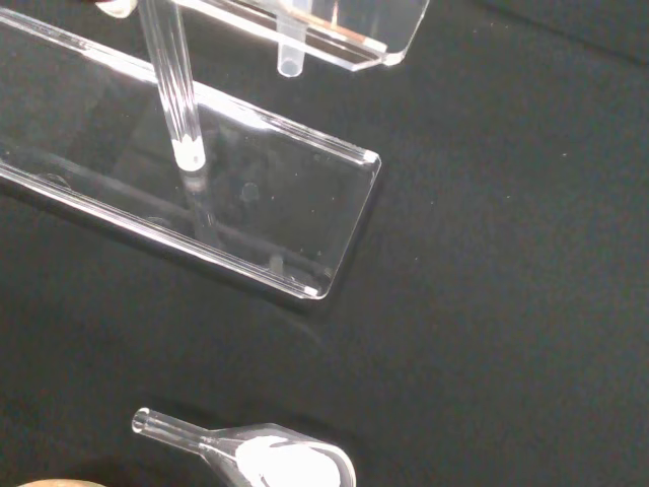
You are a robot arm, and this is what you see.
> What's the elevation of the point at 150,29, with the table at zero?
11 cm
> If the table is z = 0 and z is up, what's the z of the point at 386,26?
18 cm
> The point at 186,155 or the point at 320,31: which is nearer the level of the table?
the point at 186,155
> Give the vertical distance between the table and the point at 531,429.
0 cm
